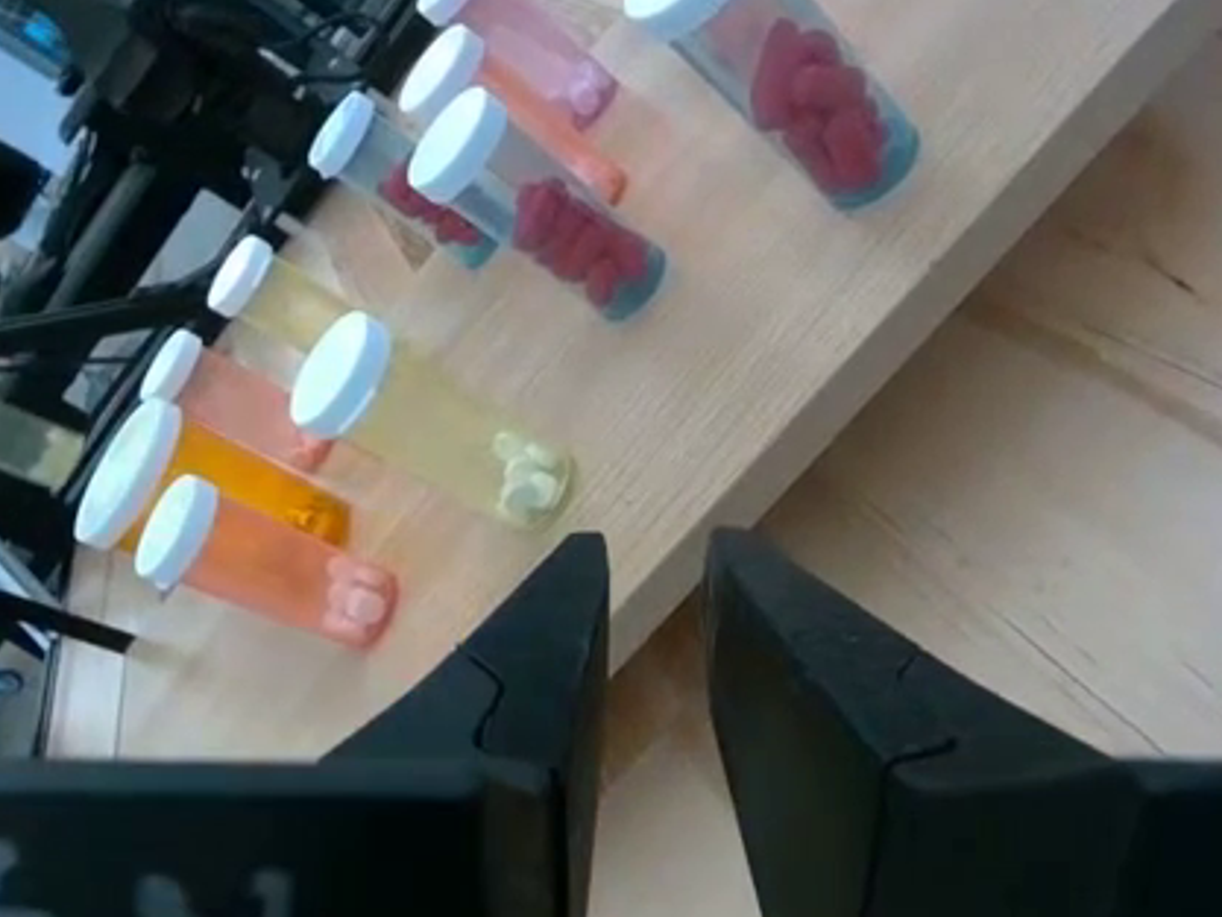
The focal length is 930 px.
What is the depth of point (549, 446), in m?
0.232
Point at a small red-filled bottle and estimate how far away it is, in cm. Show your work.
Position in the image: (218, 549)
Endpoints: (151, 520), (382, 634)
Apparent size = √((382 - 151)² + (634 - 520)²) = 258 px
Actual size ≈ 7.1 cm
Distance = focal length · actual size / apparent size = 930 · 7.1 / 258 = 25.6 cm
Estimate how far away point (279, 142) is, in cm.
66.6
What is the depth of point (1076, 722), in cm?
15.8
